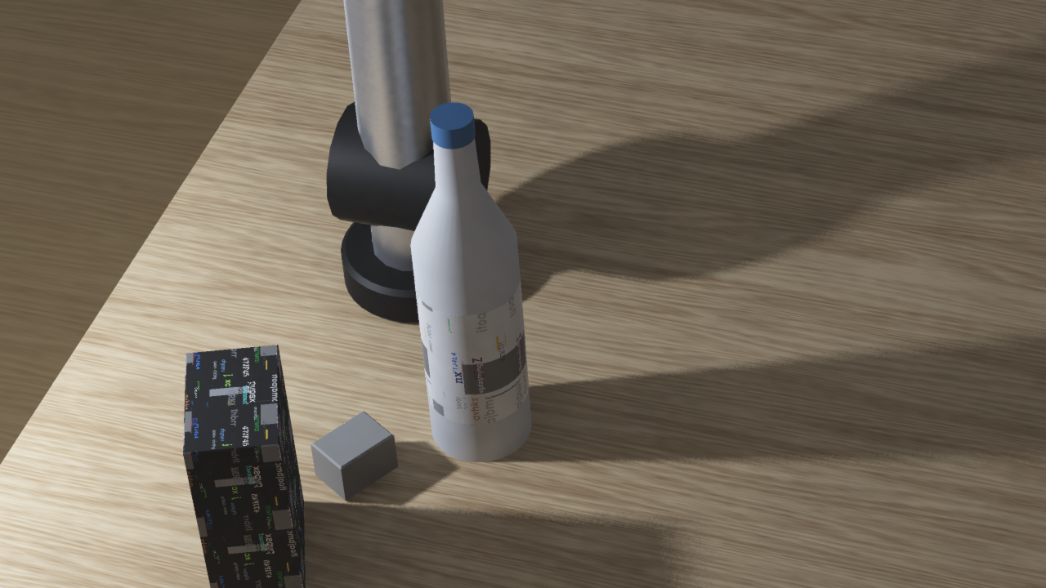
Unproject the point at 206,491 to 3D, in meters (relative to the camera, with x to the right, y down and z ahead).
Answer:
(-0.216, 0.135, 1.819)

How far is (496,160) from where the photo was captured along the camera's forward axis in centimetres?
225.4

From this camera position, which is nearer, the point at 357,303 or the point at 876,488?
the point at 876,488

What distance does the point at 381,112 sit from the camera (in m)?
2.002

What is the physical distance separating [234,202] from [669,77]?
0.397 m

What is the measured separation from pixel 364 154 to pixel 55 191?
1333mm

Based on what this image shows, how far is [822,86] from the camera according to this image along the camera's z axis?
230.3cm

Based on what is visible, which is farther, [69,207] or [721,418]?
[69,207]

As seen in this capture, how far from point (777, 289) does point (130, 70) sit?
1553 mm

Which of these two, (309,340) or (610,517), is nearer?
(610,517)

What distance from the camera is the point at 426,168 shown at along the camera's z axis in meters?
2.028

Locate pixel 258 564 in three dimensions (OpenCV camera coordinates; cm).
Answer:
(-18.5, 19.0, 187.2)

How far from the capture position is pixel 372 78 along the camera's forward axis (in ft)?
6.508

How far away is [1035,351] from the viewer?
204.7cm

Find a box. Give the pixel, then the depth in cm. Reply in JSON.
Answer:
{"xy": [243, 469], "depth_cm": 180.7}

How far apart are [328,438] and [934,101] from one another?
0.644m

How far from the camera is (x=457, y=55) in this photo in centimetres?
236.6

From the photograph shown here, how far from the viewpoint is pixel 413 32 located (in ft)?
6.414
